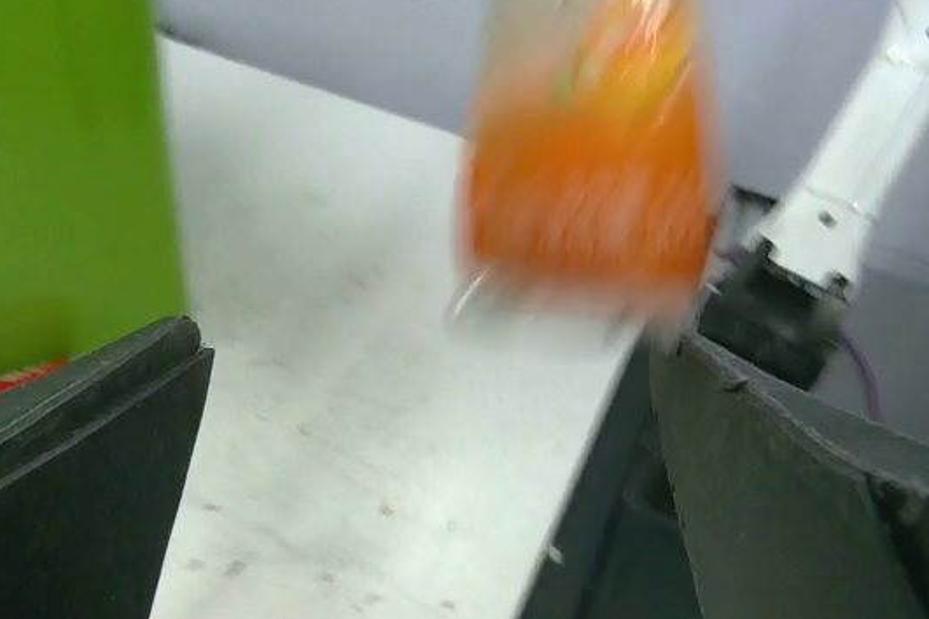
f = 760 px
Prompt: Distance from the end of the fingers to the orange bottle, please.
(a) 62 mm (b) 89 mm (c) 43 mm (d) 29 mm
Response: a

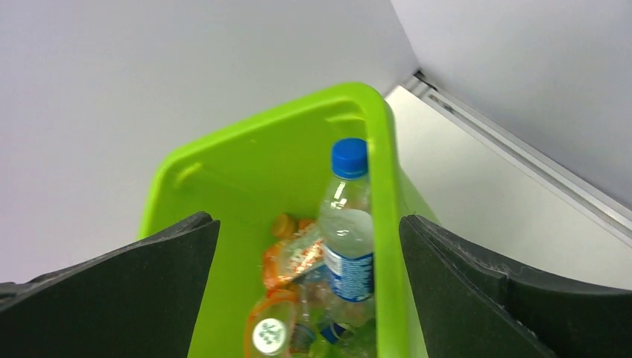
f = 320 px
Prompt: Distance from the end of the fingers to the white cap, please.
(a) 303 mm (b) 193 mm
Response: b

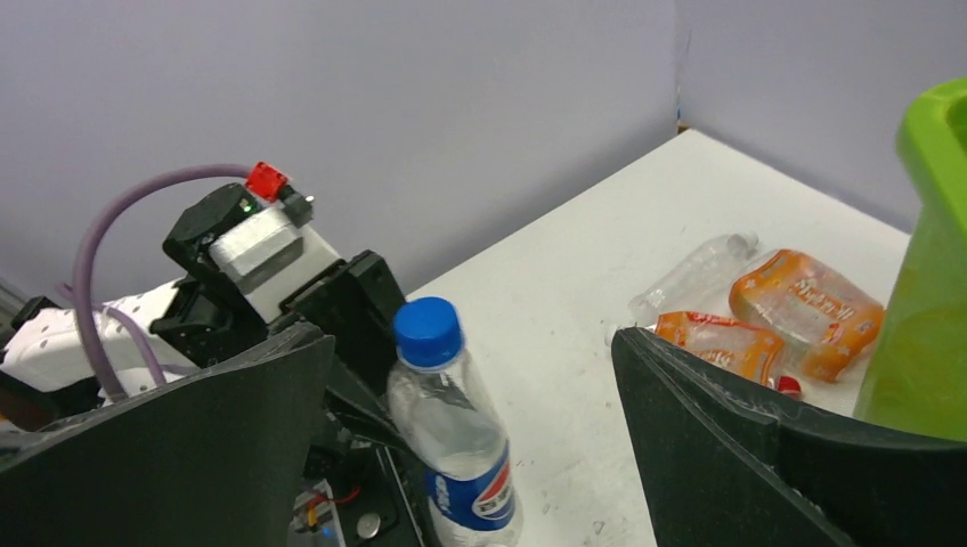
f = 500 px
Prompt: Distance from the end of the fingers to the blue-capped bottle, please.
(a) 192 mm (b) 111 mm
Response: b

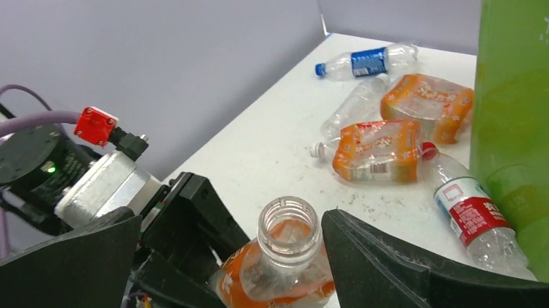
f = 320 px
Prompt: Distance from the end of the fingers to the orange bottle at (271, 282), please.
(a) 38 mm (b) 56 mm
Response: b

